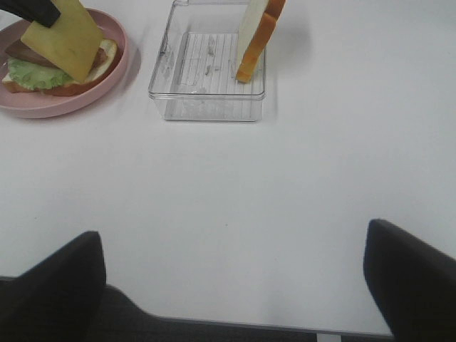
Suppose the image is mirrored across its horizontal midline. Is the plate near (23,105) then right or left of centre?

left

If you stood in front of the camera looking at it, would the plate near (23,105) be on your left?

no

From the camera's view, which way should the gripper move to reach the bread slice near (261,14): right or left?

right

